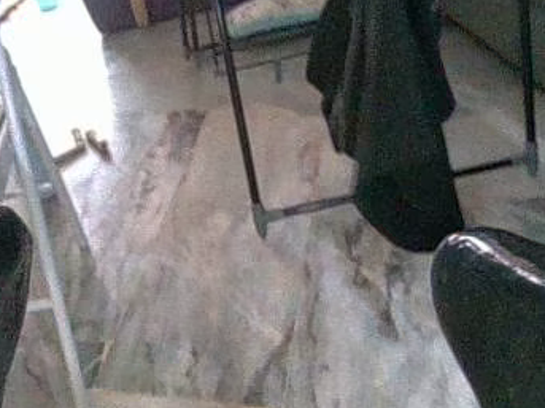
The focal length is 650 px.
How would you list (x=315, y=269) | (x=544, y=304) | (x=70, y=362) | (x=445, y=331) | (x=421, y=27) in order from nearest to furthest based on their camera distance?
(x=544, y=304) < (x=445, y=331) < (x=421, y=27) < (x=70, y=362) < (x=315, y=269)

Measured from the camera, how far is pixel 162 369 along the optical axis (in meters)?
0.994

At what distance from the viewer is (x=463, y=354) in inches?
3.94

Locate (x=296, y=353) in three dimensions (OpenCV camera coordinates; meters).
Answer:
(0.034, 0.230, 0.998)

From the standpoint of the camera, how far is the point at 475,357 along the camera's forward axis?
9.6 cm

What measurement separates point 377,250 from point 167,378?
0.429m

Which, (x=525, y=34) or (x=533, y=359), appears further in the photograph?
(x=525, y=34)

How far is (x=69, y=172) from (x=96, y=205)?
0.156 meters

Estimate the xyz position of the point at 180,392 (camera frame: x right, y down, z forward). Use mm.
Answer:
(-140, 286, 959)

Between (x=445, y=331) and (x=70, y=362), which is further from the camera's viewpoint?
(x=70, y=362)

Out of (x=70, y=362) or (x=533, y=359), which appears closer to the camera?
(x=533, y=359)

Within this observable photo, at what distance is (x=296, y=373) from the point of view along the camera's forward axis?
3.184 ft

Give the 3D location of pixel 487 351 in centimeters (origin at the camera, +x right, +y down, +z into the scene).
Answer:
(2.9, 2.0, 9.3)

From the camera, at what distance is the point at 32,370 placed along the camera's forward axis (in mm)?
1007

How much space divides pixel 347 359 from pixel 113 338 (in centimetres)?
37.9

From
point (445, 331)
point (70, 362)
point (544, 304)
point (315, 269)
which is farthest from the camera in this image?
point (315, 269)

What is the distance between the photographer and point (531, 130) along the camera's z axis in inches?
49.38

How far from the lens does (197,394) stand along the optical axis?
955 millimetres

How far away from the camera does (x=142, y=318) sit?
107.5cm

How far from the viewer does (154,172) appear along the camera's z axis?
4.543 feet

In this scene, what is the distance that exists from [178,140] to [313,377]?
70.7cm

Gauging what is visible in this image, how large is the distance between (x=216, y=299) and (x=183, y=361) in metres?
0.134

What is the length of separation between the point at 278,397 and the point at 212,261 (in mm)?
310
